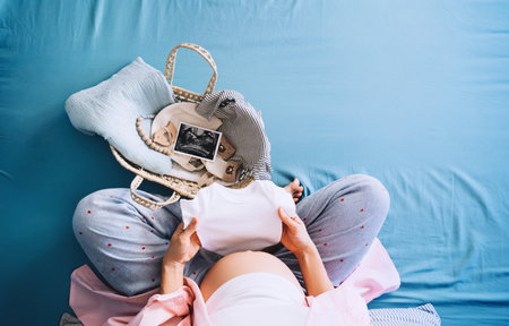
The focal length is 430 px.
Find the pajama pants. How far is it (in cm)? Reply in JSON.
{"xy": [149, 233], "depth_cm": 102.0}
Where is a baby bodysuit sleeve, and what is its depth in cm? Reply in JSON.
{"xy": [283, 199], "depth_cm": 98.1}
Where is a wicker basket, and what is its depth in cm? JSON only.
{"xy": [169, 179], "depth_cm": 113.4}
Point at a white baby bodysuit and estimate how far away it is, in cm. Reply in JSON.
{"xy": [238, 216], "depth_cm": 97.5}
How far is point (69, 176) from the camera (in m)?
1.137
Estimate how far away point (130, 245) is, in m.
0.990
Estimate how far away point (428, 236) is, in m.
1.197
